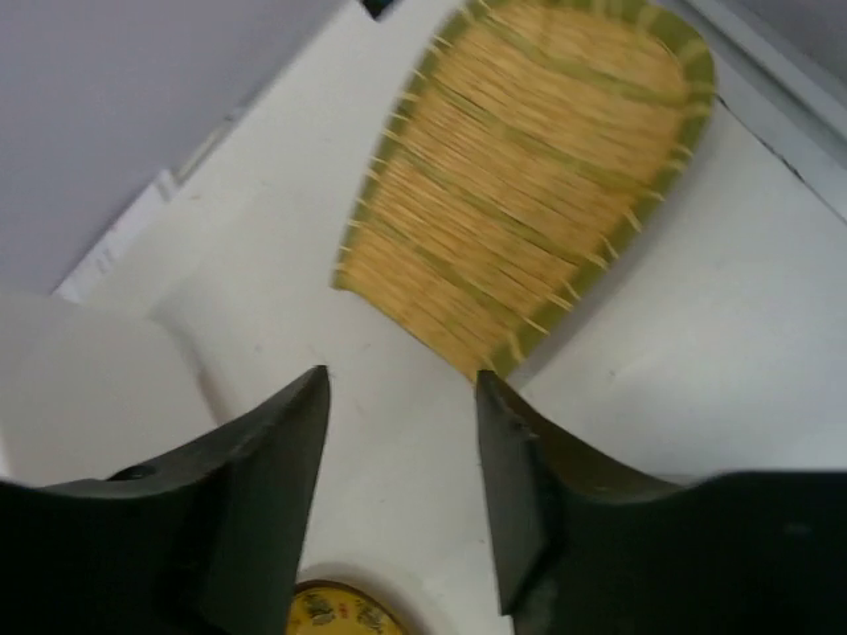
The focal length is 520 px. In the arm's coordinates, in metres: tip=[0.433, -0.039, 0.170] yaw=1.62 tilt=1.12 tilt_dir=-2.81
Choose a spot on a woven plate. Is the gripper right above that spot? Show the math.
Woven plate: at (548, 119)
Going straight down, the gripper lands at: (550, 395)
Offset right in the image ≈ 0.011 m
Offset up in the image ≈ 0.145 m
Image right, in the arm's axes = (cos(yaw), sin(yaw)) = (cos(1.62), sin(1.62)) = (-0.049, 0.999)
Image up, in the arm's axes = (-sin(yaw), cos(yaw)) = (-0.999, -0.049)
Move = offset right · image right + offset up · image up = 0.011 · (-0.049, 0.999) + 0.145 · (-0.999, -0.049) = (-0.145, 0.004) m
Goal = tip + move = (0.433, -0.039) + (-0.145, 0.004) = (0.288, -0.035) m
Distance to move = √((-0.145)² + 0.004²) = 0.145 m
Lined up (within 0.02 m)? 0.145 ≥ 0.02, so no
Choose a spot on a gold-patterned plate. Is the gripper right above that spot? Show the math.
Gold-patterned plate: at (327, 607)
Going straight down, the gripper lands at: (550, 395)
Offset right in the image ≈ -0.140 m
Offset up in the image ≈ -0.130 m
Image right, in the arm's axes = (cos(yaw), sin(yaw)) = (cos(1.62), sin(1.62)) = (-0.049, 0.999)
Image up, in the arm's axes = (-sin(yaw), cos(yaw)) = (-0.999, -0.049)
Move = offset right · image right + offset up · image up = -0.140 · (-0.049, 0.999) + (-0.130) · (-0.999, -0.049) = (0.137, -0.133) m
Goal = tip + move = (0.433, -0.039) + (0.137, -0.133) = (0.570, -0.172) m
Distance to move = √(0.137² + (-0.133)²) = 0.191 m
Lined up (within 0.02 m)? 0.191 ≥ 0.02, so no
